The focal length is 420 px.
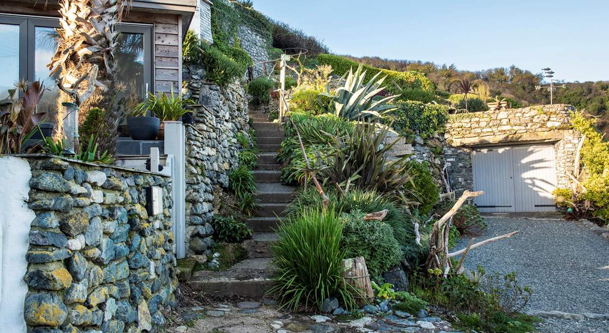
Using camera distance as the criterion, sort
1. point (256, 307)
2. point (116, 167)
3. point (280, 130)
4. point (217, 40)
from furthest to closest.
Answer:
point (217, 40)
point (280, 130)
point (256, 307)
point (116, 167)

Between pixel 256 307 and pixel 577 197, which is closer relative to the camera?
pixel 256 307

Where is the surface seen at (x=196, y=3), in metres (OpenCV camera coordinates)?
(-1.61, -2.42, 6.29)

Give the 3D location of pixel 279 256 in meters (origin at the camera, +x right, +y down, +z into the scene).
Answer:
(-0.26, 0.94, 4.40)

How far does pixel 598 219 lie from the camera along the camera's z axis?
9617mm

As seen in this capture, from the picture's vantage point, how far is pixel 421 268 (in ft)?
16.8

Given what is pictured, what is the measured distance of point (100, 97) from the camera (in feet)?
15.4

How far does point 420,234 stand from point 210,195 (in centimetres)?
301

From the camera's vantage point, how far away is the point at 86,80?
14.0 ft

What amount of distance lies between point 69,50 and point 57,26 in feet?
8.41

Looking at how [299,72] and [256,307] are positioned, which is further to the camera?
[299,72]

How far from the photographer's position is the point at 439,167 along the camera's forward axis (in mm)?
11477

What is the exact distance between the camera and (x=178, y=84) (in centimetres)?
645

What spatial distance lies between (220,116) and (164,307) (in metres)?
3.84

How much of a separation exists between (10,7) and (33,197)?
543cm

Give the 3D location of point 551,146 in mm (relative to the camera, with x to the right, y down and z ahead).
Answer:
(6735, -553, 11539)

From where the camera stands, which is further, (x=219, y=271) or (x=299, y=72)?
(x=299, y=72)

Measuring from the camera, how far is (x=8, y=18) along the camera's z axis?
6027mm

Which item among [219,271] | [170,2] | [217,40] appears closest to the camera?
[219,271]

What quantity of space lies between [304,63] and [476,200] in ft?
42.9

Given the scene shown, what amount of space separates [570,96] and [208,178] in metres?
25.1

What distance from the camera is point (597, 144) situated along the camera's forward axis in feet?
33.2

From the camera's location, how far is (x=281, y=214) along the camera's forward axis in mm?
6594
